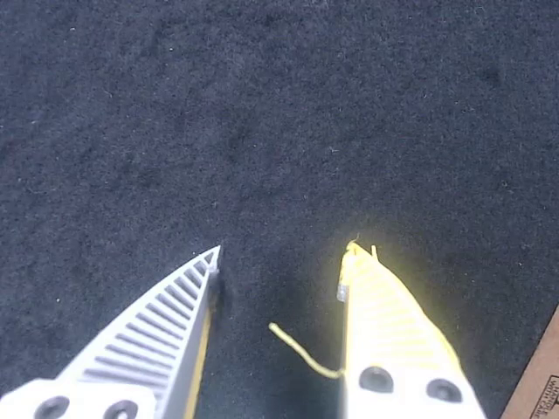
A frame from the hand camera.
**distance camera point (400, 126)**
0.196 metres

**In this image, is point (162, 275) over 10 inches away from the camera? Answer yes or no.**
no

